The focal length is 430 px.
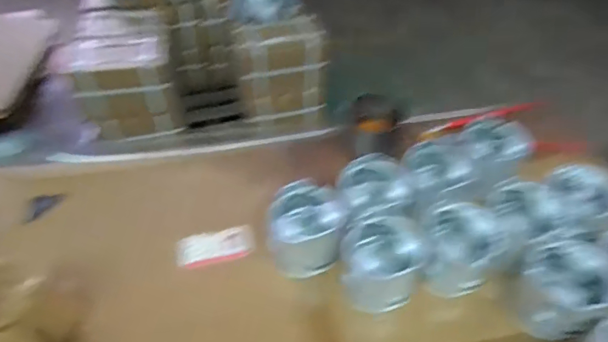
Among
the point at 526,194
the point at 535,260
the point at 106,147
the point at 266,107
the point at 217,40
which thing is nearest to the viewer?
the point at 535,260

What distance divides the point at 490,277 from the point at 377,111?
301 millimetres

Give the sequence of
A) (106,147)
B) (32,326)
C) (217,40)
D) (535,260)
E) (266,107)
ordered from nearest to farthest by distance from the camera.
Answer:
(32,326) < (535,260) < (106,147) < (266,107) < (217,40)

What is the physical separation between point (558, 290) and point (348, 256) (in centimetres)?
25.5

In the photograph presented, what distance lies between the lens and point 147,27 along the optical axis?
4.996 ft

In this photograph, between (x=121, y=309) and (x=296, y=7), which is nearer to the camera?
(x=121, y=309)

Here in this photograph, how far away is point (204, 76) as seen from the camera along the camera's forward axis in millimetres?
1978

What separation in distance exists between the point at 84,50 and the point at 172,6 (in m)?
0.388

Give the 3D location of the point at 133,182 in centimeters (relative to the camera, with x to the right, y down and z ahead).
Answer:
(-29.2, 2.0, 74.0)

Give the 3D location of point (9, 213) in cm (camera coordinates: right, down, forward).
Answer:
(-45.6, 6.6, 66.9)

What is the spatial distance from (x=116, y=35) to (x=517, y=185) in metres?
1.424

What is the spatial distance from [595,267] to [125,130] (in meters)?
1.390

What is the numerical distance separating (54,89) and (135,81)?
1.079 feet

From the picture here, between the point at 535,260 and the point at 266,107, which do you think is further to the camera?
the point at 266,107

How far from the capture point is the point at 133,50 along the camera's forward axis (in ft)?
5.035

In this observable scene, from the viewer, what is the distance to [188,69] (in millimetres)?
1908

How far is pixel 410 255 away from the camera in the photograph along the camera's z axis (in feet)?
1.760

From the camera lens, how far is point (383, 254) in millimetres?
559

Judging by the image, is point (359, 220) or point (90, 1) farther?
point (90, 1)

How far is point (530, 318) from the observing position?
53.3 centimetres

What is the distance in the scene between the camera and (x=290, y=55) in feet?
5.151

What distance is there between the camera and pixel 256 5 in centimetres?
161.7

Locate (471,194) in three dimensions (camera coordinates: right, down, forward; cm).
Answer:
(23.0, 3.2, 59.7)
